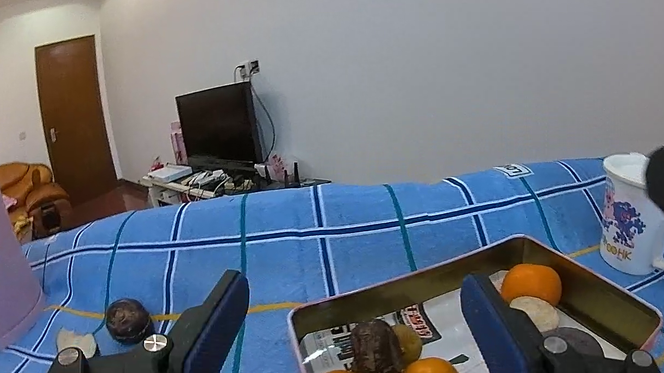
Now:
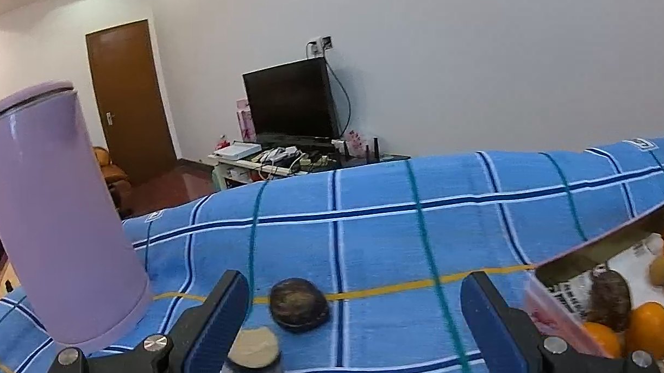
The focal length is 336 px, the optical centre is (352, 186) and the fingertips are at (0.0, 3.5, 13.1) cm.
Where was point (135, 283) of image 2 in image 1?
[30, 296]
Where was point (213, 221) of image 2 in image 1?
[88, 245]
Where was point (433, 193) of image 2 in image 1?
[258, 227]
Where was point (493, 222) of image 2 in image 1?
[312, 257]
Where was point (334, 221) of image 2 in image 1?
[173, 250]
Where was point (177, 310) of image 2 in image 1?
[55, 321]
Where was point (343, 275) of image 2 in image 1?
[171, 299]
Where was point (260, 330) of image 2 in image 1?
[86, 336]
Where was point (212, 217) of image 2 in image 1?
[88, 242]
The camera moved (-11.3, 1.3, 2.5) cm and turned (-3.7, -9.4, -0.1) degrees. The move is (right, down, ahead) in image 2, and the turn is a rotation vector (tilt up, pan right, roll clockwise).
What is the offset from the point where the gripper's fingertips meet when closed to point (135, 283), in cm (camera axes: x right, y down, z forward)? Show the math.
In image 1: (30, 296)
Lens distortion: too large to triangulate
Depth ≈ 25.8 cm
Right of the camera ≈ -20.5 cm
Down from the camera ≈ 9.2 cm
From the fingertips = (right, down, depth) - fingertips = (-20.5, 9.2, 25.8) - (0.0, 3.5, 13.1) = (-20.5, 5.7, 12.7) cm
Between the fingers? no
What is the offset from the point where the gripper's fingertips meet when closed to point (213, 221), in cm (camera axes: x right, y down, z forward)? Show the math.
In image 1: (88, 245)
Lens distortion: too large to triangulate
Depth ≈ 31.9 cm
Right of the camera ≈ -14.1 cm
Down from the camera ≈ 3.5 cm
From the fingertips = (right, down, depth) - fingertips = (-14.1, 3.5, 31.9) - (0.0, 3.5, 13.1) = (-14.1, 0.0, 18.8) cm
Between the fingers? no
